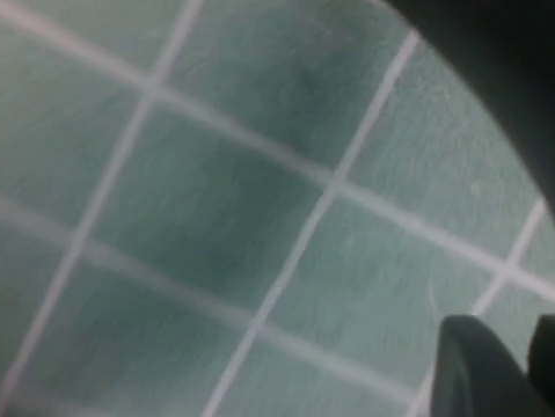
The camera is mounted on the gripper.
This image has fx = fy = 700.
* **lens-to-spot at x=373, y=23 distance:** 147mm
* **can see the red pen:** no
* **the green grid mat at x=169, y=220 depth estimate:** 152mm
